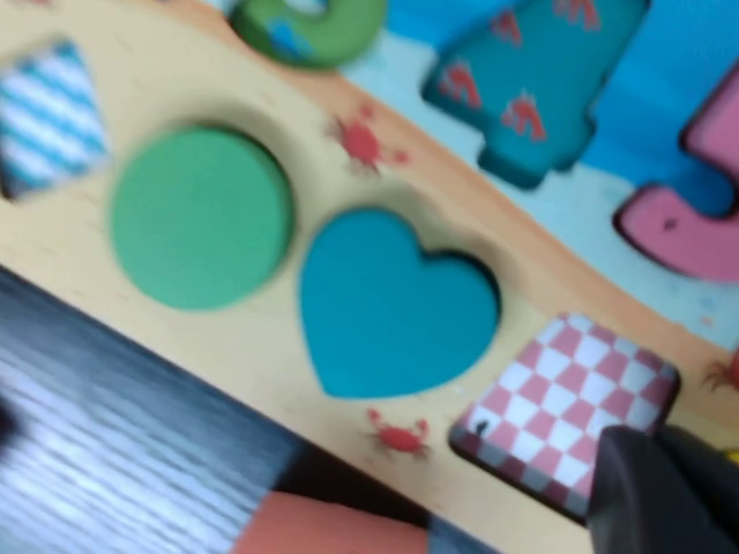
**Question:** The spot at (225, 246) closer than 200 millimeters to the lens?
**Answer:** yes

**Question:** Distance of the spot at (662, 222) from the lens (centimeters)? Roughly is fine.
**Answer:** about 10 centimeters

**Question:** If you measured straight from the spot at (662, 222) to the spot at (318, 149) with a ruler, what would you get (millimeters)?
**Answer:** about 52 millimeters

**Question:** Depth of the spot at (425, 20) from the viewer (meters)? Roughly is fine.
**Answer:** about 0.10 meters

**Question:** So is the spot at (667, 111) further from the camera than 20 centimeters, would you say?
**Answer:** no

